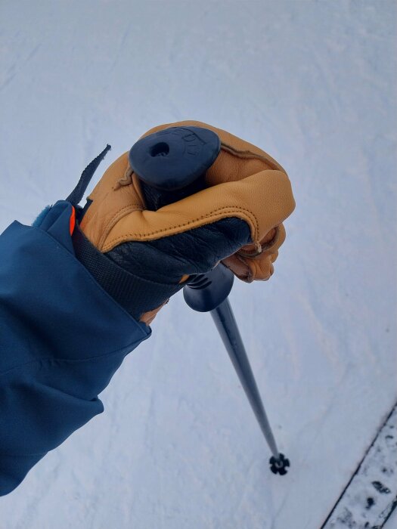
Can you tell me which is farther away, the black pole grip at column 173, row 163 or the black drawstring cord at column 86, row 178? the black drawstring cord
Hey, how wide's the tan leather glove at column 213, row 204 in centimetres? about 13.1 cm
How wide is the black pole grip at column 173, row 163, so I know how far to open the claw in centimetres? about 5.3 cm
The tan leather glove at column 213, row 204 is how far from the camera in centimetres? about 42.3 cm
